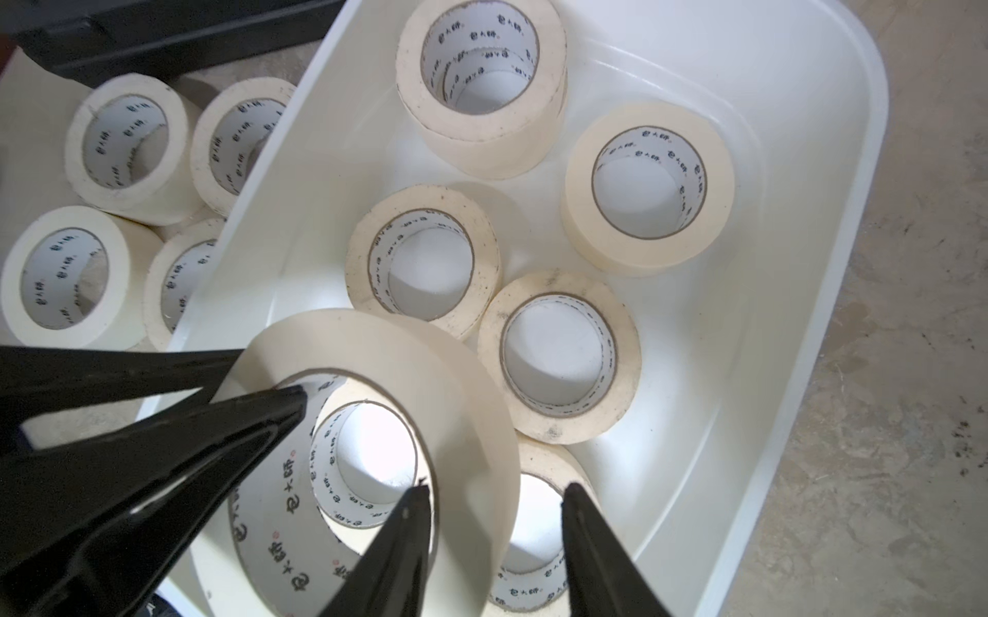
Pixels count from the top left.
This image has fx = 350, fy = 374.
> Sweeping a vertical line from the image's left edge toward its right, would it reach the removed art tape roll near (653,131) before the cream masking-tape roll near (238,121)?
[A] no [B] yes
[A]
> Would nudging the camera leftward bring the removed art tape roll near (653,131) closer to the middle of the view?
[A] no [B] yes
[A]
